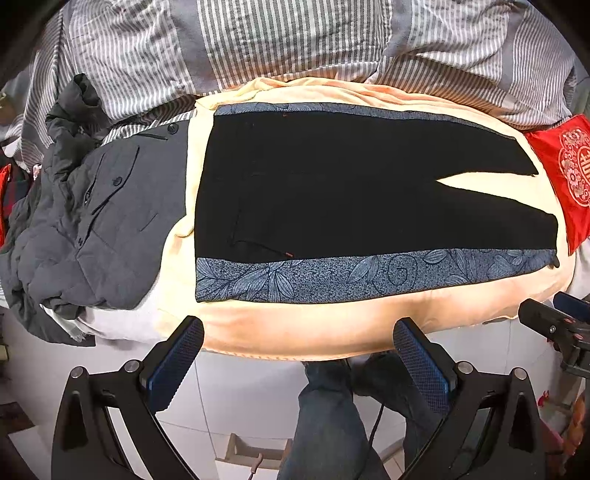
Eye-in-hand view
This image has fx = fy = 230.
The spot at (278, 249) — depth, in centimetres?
about 30.4 cm
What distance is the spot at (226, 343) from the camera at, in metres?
about 0.330 m
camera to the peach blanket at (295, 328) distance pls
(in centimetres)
about 32.2 cm
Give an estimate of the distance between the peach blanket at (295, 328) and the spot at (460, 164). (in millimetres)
about 445 mm
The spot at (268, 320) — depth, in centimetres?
about 31.8 cm
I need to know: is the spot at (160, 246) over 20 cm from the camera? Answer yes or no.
yes
